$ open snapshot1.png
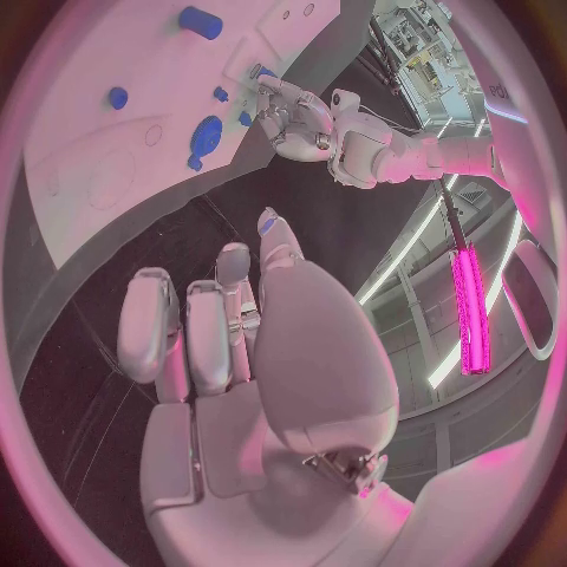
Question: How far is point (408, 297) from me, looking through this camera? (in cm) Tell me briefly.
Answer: In camera coordinates, point (408, 297) has a depth of 209 centimetres.

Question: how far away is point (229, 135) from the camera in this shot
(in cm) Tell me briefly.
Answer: Point (229, 135) has a depth from the camera of 27 centimetres.

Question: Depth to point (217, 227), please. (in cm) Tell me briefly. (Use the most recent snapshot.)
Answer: Point (217, 227) is at a depth of 78 centimetres.

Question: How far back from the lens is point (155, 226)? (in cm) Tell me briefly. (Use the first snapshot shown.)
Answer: In camera coordinates, point (155, 226) has a depth of 55 centimetres.

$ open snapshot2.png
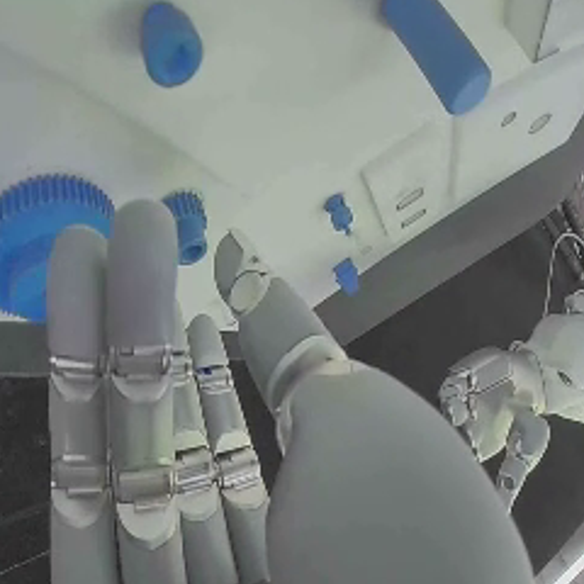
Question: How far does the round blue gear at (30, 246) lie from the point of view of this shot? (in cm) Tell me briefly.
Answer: The round blue gear at (30, 246) has a depth from the camera of 9 centimetres.

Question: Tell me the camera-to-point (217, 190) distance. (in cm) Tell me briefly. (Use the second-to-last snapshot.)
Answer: Point (217, 190) appears at a camera distance of 78 centimetres.

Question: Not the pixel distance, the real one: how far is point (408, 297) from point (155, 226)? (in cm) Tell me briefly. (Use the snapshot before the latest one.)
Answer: The segment joining point (408, 297) and point (155, 226) has a length of 309 centimetres.

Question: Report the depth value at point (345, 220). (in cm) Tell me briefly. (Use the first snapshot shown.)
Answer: Point (345, 220) sits 113 centimetres from the camera.

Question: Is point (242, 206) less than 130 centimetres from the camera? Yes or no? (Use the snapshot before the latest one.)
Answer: yes

